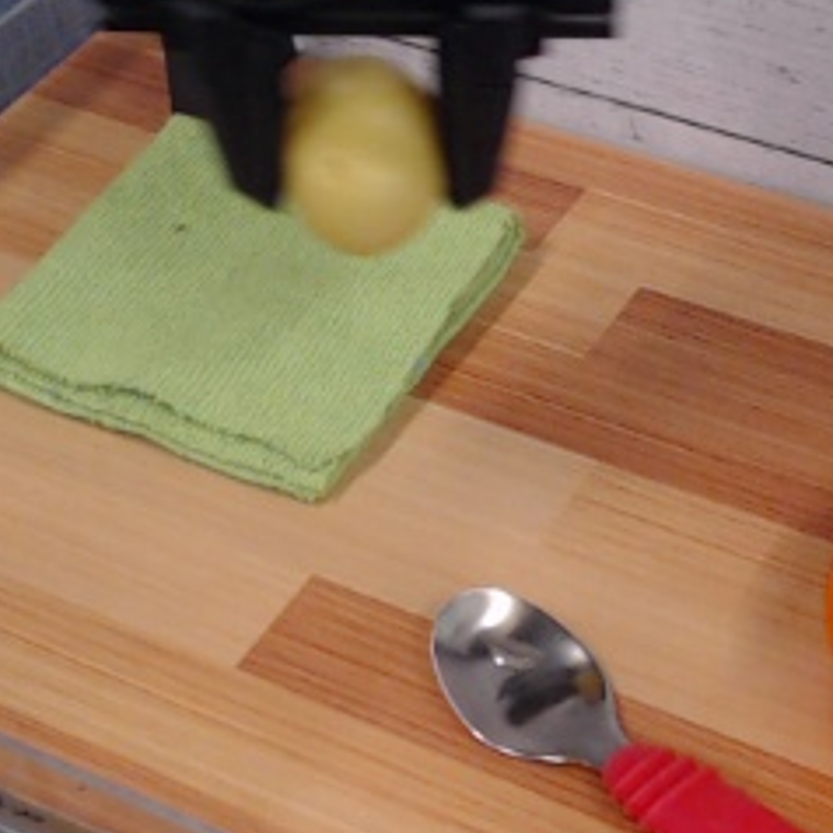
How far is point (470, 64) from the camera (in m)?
0.413
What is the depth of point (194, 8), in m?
0.401
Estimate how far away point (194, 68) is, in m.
0.410
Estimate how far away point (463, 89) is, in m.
0.417
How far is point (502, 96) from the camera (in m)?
0.419
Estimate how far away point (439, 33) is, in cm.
41.1
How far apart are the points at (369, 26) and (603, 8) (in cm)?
4.6
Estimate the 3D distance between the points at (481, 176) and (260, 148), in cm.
4.5
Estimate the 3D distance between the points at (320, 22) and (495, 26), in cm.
3.6
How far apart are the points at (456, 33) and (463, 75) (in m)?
0.010
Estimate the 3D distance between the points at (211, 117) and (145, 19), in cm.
2.2
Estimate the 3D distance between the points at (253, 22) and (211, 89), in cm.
1.6
